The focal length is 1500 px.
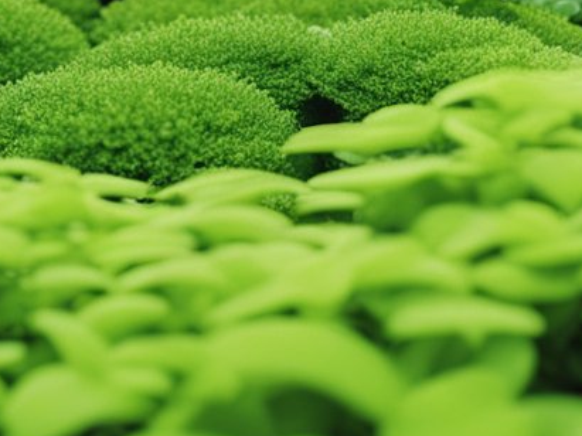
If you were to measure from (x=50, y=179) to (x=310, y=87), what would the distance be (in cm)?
147

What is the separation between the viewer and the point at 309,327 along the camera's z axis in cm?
135

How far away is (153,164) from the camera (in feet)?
9.15

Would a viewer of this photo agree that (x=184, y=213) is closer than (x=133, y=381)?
No

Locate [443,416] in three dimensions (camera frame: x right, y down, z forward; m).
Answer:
(0.13, 0.17, 1.32)

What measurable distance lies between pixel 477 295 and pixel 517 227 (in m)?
0.13

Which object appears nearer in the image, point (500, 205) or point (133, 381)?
point (133, 381)

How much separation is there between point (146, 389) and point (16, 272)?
0.42m

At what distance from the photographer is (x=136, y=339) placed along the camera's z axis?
1523 mm

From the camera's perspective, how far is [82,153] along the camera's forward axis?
9.22 ft

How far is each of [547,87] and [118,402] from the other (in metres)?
0.73

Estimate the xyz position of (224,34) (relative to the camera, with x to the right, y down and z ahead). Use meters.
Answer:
(-0.15, -0.41, 3.32)

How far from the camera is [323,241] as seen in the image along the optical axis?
1.71m

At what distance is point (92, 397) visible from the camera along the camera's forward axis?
1336 millimetres

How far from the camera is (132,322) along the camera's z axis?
4.94 ft

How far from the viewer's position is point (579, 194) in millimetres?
1586

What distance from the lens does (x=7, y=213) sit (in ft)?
5.46

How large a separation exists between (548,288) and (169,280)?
39 cm

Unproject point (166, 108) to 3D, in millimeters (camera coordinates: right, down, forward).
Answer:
(-240, -211, 2874)

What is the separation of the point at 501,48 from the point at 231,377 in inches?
72.2
